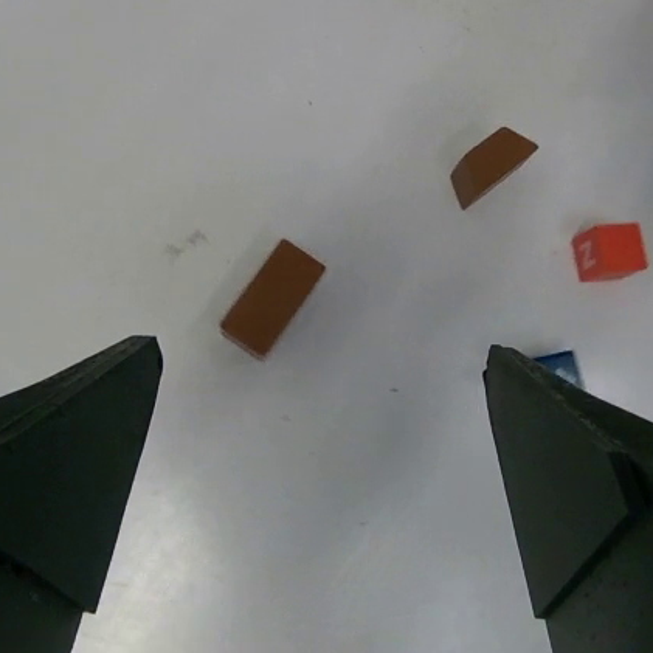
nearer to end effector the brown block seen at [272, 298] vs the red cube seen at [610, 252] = brown block
